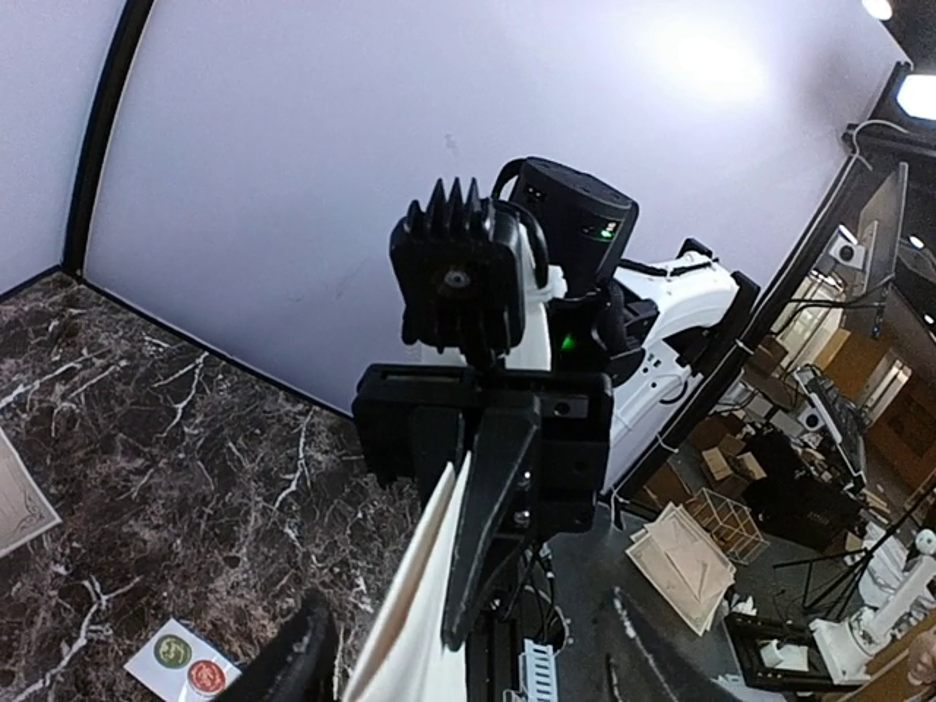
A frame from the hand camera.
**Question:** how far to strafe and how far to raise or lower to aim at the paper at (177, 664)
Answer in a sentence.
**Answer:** The lateral and vertical move bringing the gripper in line with the paper at (177, 664) is 22.8 centimetres to the left and 26.8 centimetres down.

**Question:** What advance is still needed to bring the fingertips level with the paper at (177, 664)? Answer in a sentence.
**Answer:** Depth-wise, along the approach, the paper at (177, 664) lies in front of the fingers by 11.7 centimetres.

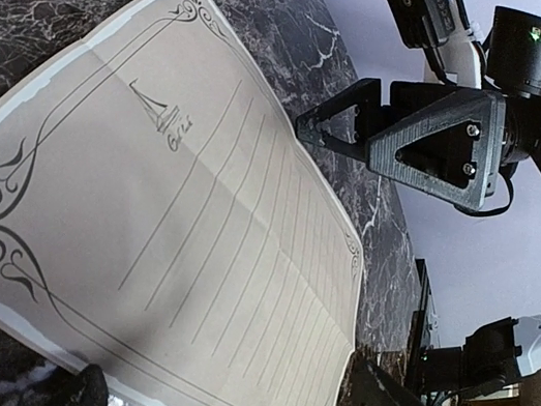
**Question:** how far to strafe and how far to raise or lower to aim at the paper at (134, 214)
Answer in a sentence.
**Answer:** The lateral and vertical move bringing the gripper in line with the paper at (134, 214) is 3.3 centimetres to the left and 3.1 centimetres up.

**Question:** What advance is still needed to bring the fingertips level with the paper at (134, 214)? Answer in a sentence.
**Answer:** Depth-wise, along the approach, the paper at (134, 214) lies in front of the fingers by 4.5 centimetres.

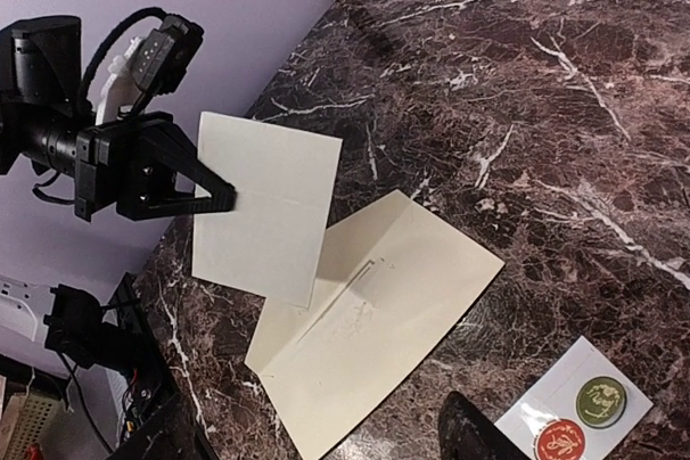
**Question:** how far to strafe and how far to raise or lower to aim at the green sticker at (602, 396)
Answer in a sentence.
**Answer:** The lateral and vertical move bringing the gripper in line with the green sticker at (602, 396) is 16.9 centimetres to the right and 8.2 centimetres down.

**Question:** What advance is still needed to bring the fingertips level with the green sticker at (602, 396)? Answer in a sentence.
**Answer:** Depth-wise, along the approach, the green sticker at (602, 396) lies in front of the fingers by 4.6 centimetres.

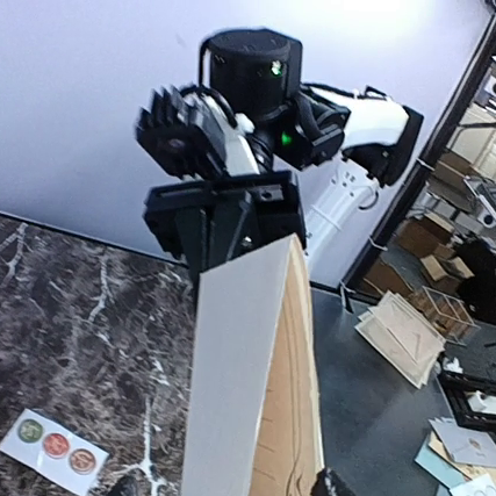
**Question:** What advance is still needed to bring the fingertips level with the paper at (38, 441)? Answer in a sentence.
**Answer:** Depth-wise, along the approach, the paper at (38, 441) lies in front of the fingers by 22.8 centimetres.

